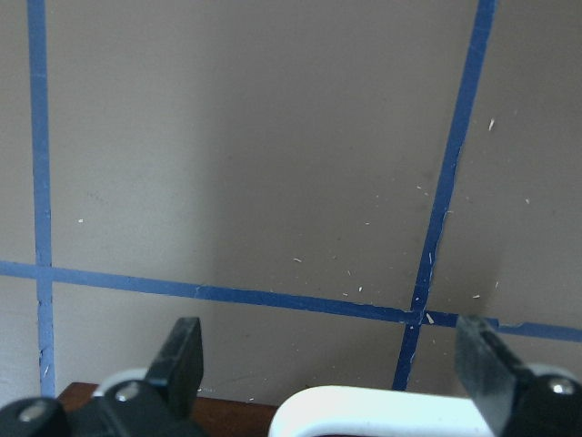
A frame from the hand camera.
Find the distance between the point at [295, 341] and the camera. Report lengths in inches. 11.0 inches
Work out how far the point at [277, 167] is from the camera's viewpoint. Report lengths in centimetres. 24.9 centimetres
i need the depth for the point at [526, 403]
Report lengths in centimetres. 8.8 centimetres
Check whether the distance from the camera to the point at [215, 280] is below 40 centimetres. yes
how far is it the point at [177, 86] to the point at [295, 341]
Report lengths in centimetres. 17.3 centimetres
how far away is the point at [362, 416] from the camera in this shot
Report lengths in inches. 6.6 inches
